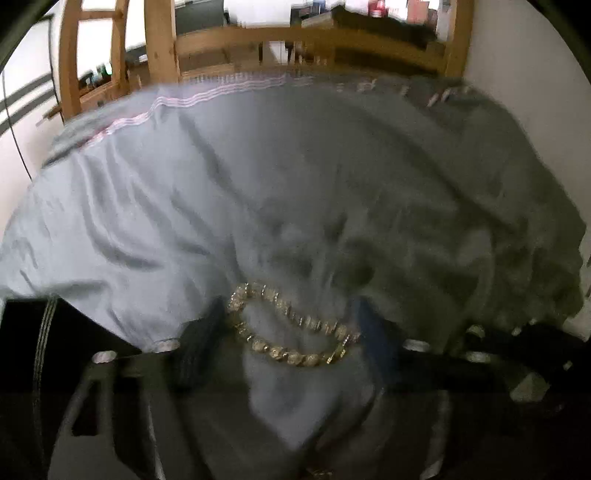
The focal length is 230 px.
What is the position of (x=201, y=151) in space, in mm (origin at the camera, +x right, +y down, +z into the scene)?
(-89, -92, 196)

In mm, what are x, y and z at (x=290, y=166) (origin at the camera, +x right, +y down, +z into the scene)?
(-2, -71, 194)

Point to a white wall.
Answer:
(524,66)

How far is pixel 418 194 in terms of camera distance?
190 millimetres

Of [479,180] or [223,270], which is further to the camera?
[479,180]

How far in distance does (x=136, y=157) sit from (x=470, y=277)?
34.0 centimetres

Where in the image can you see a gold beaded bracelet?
(291, 325)

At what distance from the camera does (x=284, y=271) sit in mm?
142

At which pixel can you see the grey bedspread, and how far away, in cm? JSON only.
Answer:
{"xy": [258, 184], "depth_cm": 17.7}

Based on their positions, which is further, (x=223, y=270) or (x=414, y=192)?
(x=414, y=192)

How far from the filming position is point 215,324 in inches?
3.92

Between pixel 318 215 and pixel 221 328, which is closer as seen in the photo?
pixel 221 328

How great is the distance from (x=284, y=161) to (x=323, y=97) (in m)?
0.183

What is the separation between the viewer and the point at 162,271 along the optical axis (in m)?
0.126

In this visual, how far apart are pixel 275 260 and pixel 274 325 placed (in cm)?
4.2

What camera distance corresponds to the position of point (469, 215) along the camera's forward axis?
18.0 cm

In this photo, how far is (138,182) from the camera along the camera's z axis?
6.51 inches

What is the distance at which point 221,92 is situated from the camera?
1.018ft

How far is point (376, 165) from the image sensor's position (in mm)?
209

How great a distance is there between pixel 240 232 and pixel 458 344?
16.6 centimetres
